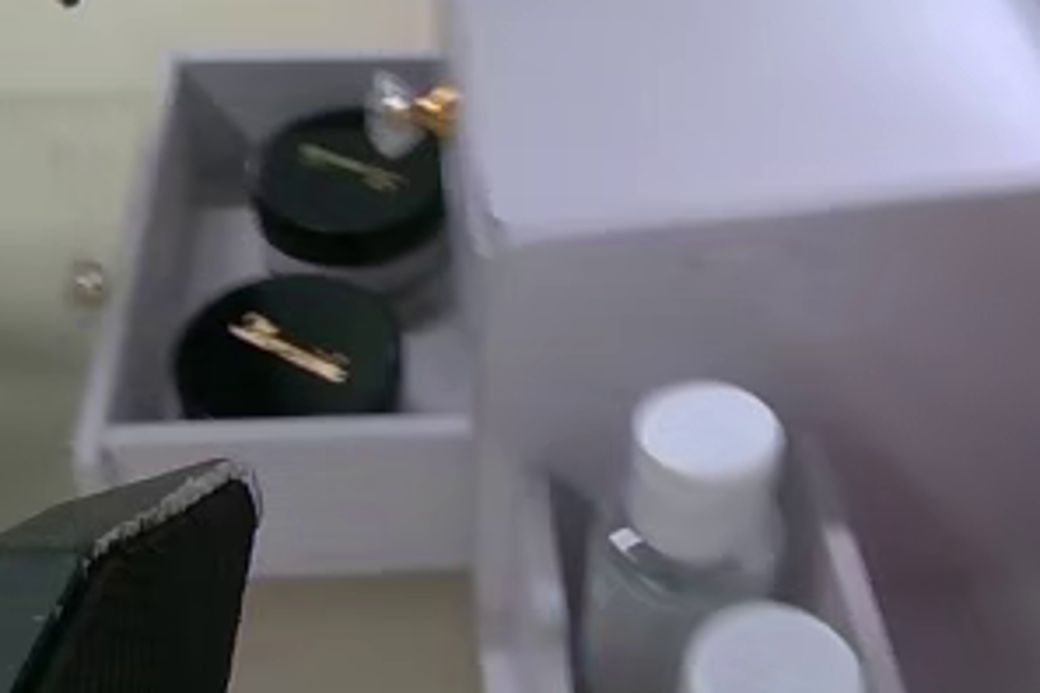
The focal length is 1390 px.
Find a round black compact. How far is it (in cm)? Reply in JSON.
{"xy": [299, 341], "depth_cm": 33.4}
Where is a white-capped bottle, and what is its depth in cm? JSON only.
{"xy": [688, 544], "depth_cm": 24.5}
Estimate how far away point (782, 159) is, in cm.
26.6
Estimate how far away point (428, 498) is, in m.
0.326
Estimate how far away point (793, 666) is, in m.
0.203
